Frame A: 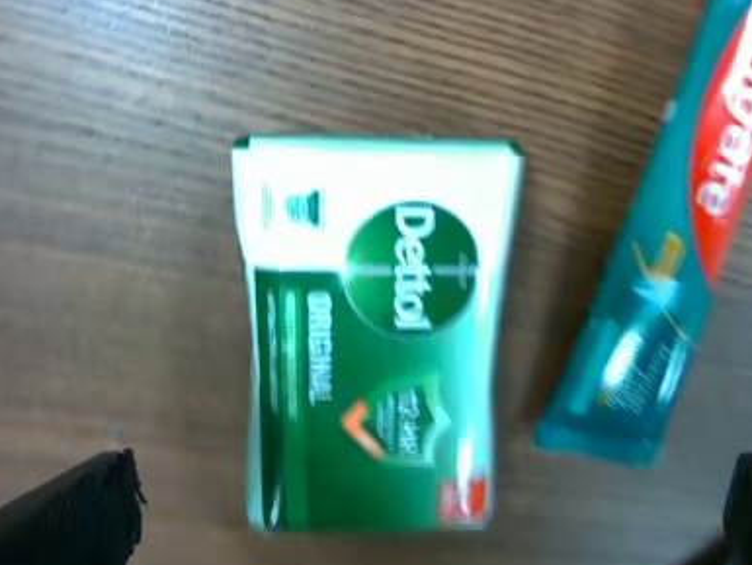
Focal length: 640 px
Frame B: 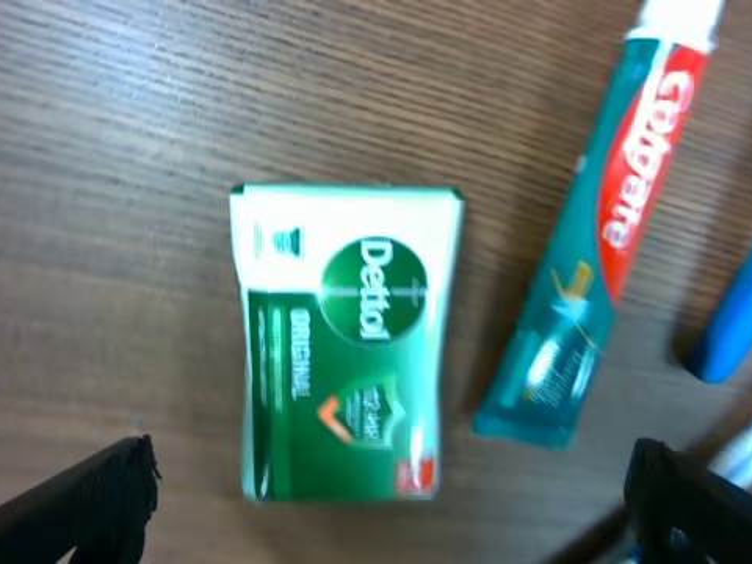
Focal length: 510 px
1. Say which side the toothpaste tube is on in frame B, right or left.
right
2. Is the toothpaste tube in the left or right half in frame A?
right
